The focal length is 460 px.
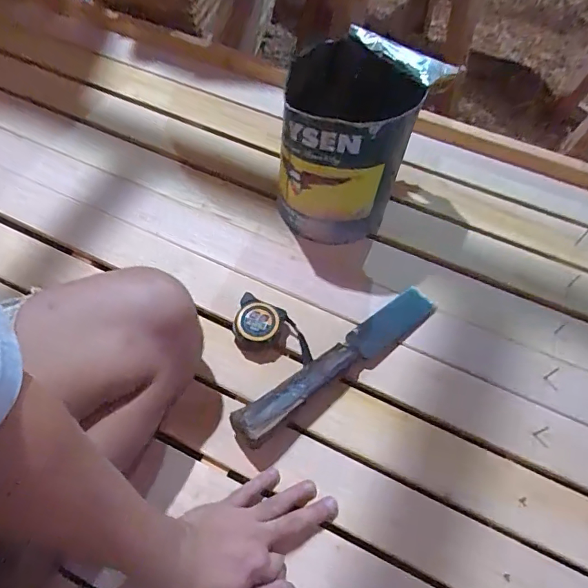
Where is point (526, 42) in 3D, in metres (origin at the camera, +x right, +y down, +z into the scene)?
(0.615, -0.670, 1.310)

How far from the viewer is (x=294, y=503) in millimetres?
476

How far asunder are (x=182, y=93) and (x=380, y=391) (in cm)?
61.6

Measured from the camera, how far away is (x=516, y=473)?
51.2 cm

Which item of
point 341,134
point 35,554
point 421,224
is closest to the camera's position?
point 35,554

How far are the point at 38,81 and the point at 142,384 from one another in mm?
682

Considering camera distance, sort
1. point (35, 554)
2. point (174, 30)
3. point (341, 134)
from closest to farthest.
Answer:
1. point (35, 554)
2. point (341, 134)
3. point (174, 30)

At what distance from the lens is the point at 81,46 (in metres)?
0.87

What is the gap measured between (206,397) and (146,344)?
0.14 metres

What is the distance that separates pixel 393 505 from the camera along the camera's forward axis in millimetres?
492

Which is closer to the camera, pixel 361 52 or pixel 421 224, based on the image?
pixel 361 52

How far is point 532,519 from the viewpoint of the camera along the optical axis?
19.07 inches

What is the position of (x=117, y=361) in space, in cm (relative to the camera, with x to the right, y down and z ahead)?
(-16.4, 6.2, 40.9)

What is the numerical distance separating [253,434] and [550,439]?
0.34 m

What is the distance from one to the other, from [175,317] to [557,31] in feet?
4.70

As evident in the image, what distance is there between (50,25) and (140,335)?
2.623 feet

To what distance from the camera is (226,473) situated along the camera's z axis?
1.638 feet

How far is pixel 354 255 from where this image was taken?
651mm

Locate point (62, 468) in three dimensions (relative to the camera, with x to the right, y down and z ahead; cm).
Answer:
(-16.5, 12.4, 31.0)

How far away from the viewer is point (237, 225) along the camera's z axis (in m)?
0.67

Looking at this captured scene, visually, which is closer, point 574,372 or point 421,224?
point 574,372

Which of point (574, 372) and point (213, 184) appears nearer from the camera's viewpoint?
point (574, 372)

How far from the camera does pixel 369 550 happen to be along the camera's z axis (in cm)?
46.4
